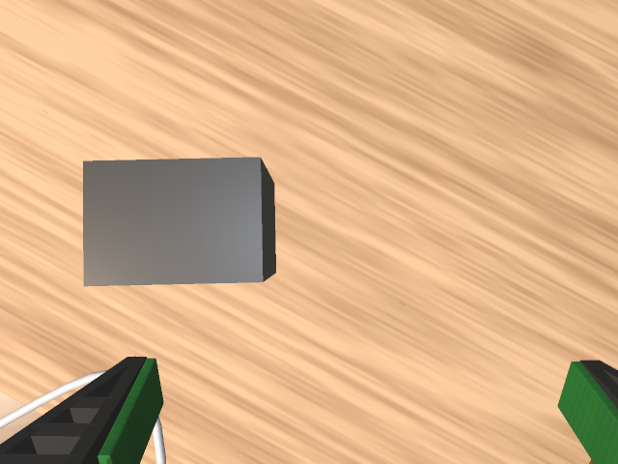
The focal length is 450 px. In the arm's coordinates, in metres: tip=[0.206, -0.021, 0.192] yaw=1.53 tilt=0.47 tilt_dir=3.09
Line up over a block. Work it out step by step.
Block: at (178, 221)
Where the gripper would land: (330, 302)
Offset right in the picture: about -0.057 m
Offset up in the picture: about 0.036 m
Picture right, in the arm's axes = (cos(yaw), sin(yaw)) = (cos(1.53), sin(1.53)) = (0.041, 0.999)
Picture up, in the arm's axes = (-sin(yaw), cos(yaw)) = (-0.999, 0.041)
Move = offset right * picture right + offset up * picture up = -0.057 * (0.041, 0.999) + 0.036 * (-0.999, 0.041) = (-0.038, -0.055) m
Target = tip + move = (0.206, -0.021) + (-0.038, -0.055) = (0.168, -0.076) m
Distance to move = sqrt((-0.038)^2 + (-0.055)^2) = 0.067 m
Lined up to begin with (within 0.02 m)? 0.067 >= 0.02, so no
